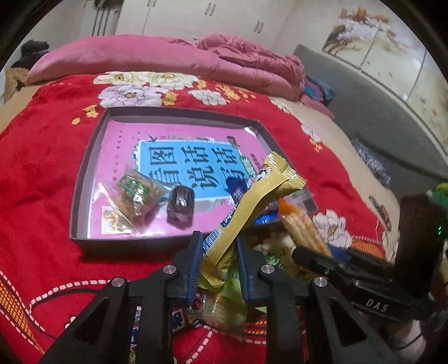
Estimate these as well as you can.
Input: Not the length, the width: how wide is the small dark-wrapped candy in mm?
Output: 27
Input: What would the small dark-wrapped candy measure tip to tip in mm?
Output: 45
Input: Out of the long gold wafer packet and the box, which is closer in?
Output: long gold wafer packet
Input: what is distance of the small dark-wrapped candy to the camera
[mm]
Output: 167
